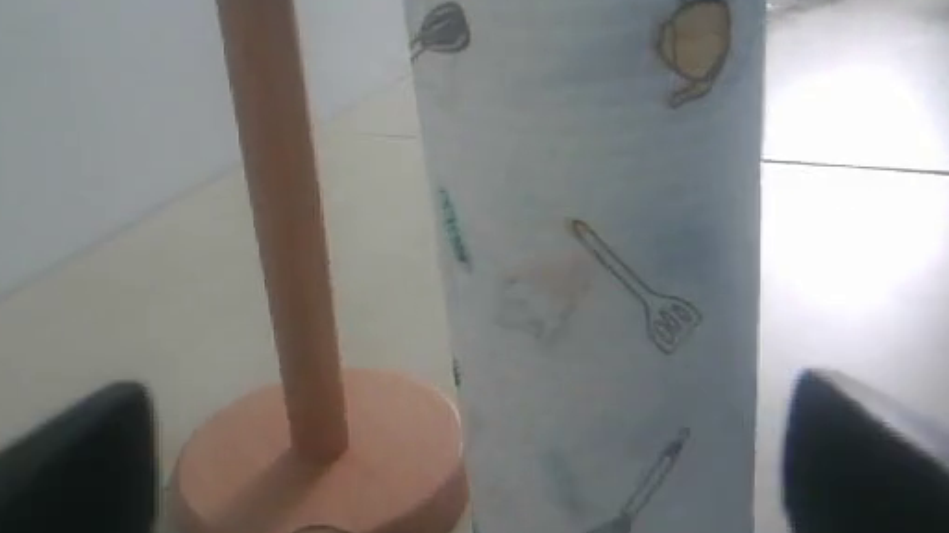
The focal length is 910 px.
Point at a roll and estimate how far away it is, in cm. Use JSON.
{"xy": [583, 37], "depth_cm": 17.4}
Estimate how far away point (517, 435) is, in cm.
22.5
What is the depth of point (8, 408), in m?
0.491
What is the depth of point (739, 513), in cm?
24.0
